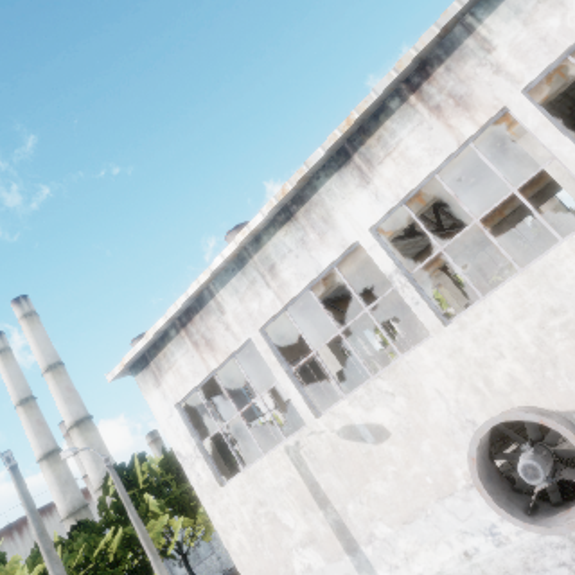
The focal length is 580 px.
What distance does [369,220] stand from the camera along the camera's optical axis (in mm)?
13021

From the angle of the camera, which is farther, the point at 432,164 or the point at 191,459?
the point at 191,459

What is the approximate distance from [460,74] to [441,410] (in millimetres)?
6953

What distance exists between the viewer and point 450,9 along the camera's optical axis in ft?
36.0

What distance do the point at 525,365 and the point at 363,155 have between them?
538 centimetres

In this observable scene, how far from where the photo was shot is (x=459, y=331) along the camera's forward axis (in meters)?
12.3

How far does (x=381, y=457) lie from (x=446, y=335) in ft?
10.9

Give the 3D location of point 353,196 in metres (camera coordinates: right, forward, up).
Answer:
(1.45, 13.15, 2.14)

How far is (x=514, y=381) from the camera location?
11916 mm

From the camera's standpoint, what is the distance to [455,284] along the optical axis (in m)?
27.9

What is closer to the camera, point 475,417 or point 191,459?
point 475,417

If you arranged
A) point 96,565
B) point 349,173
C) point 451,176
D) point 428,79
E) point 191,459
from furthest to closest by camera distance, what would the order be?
point 96,565, point 191,459, point 451,176, point 349,173, point 428,79

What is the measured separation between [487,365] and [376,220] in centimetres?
373

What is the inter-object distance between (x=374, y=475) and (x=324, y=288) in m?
5.50

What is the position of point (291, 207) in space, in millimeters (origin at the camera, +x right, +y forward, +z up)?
(72, 14059, 2033)

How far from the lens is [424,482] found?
1328 cm

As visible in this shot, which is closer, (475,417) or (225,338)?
(475,417)

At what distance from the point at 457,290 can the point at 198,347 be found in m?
15.5

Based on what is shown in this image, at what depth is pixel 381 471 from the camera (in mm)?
13809

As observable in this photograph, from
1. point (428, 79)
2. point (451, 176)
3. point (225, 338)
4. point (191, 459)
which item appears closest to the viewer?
point (428, 79)

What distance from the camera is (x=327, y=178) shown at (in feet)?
44.0

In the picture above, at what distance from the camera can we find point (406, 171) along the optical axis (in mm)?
12383

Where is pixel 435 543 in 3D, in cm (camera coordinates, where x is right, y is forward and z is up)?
(311, 1336, -541)
